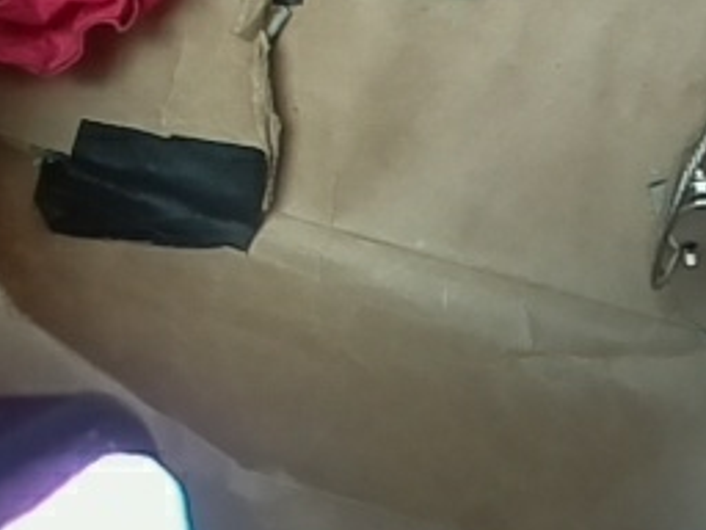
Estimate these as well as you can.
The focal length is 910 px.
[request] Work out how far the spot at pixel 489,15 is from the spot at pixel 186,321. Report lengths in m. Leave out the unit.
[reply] 0.096
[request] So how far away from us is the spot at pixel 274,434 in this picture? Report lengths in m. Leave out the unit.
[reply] 0.189
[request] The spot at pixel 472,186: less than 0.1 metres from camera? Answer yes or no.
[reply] no
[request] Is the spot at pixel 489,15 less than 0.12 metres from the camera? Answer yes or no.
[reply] no
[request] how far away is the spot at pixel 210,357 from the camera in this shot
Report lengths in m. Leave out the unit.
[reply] 0.203
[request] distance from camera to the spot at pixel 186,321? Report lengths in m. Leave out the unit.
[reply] 0.209
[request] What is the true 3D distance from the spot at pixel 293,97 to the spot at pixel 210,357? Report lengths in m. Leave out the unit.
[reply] 0.061
